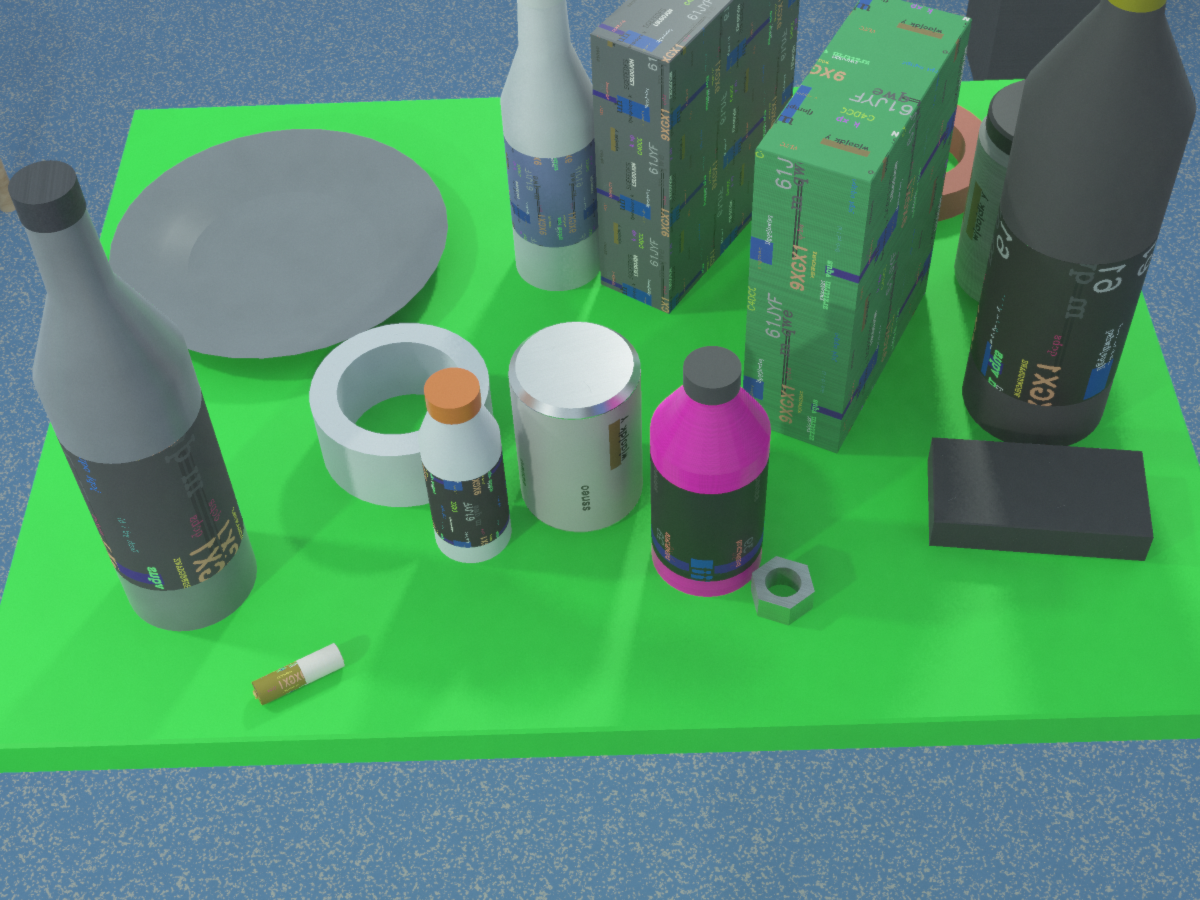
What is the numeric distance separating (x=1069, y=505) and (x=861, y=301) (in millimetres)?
172

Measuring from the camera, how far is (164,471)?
0.830m

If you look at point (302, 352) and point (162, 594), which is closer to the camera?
point (162, 594)

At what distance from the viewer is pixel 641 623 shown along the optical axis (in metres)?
0.923

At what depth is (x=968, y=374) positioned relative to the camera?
1.008m

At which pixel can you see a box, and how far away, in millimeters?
[849, 214], 856 millimeters

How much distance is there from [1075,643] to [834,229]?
0.268 m

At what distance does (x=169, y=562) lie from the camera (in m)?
0.880

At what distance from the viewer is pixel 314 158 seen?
117.8 centimetres

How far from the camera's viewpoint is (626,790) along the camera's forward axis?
1800 mm

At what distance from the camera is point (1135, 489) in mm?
944

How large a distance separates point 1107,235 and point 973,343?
0.467ft

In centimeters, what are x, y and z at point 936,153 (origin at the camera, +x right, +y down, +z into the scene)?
(19.9, -17.6, 96.2)

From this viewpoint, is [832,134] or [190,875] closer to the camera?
[832,134]

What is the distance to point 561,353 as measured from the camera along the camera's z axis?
0.910 m

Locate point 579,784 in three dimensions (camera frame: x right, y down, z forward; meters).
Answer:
(-0.023, 0.372, 1.807)

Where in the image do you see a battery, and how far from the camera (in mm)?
(297, 674), 893 mm

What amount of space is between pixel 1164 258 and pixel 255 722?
1.794 meters

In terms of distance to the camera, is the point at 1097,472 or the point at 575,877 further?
the point at 575,877
